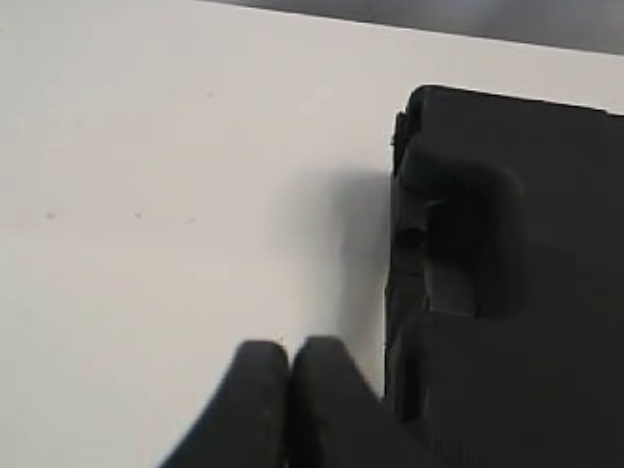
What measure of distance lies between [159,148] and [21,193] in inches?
3.23

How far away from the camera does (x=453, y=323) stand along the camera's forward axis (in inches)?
12.64

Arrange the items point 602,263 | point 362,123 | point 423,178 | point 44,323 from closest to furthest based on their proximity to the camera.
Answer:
point 602,263, point 44,323, point 423,178, point 362,123

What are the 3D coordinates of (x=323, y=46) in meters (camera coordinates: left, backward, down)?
(-0.008, -0.642, -0.131)

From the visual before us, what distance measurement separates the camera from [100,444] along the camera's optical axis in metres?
0.341

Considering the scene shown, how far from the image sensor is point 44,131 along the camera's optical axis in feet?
1.686

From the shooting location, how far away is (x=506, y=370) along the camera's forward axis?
0.305m

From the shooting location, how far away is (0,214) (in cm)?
44.7

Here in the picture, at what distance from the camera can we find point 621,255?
1.213ft

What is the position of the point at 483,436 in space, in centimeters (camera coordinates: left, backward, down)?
(-5.1, -28.0, 6.0)

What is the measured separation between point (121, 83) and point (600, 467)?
38.9 centimetres

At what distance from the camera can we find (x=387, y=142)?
54.0 cm

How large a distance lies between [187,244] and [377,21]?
0.477 metres

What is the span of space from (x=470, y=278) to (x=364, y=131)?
0.164 metres

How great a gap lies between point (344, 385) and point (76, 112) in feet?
1.518

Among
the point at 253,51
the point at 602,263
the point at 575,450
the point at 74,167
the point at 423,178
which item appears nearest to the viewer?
the point at 575,450

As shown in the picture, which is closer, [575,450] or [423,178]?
[575,450]

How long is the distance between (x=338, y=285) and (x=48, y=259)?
134 millimetres

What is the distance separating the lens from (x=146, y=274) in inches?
16.59

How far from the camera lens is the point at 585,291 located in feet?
1.139

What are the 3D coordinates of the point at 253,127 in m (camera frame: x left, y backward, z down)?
(0.034, -0.540, -0.062)

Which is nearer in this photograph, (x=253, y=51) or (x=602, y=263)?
(x=602, y=263)

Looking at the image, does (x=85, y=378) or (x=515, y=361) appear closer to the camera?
(x=515, y=361)
